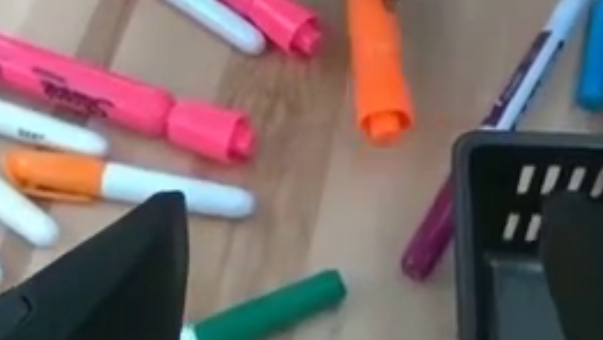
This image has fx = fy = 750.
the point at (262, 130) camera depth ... 26.8 centimeters
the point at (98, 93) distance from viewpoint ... 26.2 centimeters
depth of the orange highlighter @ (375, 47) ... 25.8 centimeters
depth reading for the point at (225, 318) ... 22.9 centimeters
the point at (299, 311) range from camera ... 23.1 centimeters
